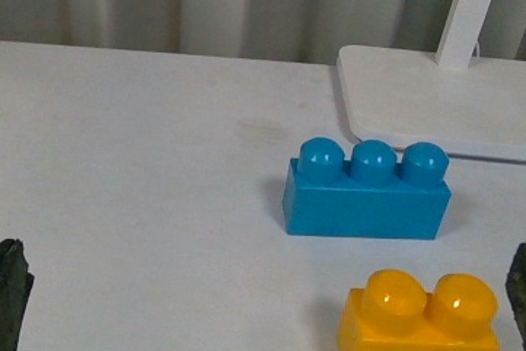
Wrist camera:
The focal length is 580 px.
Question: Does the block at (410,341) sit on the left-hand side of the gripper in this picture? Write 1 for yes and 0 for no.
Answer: 0

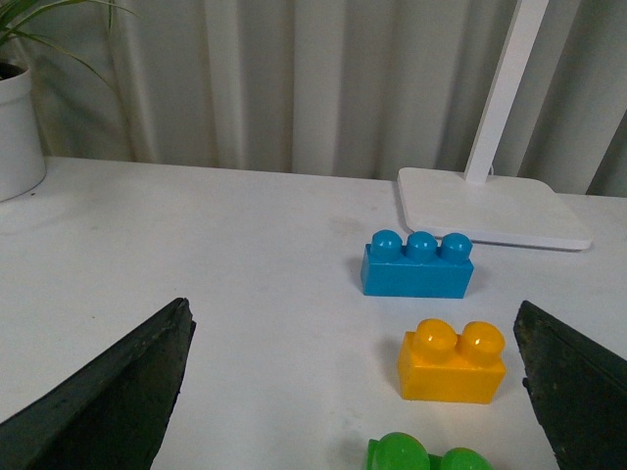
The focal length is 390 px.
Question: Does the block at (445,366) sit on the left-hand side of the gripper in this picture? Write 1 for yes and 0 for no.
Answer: 0

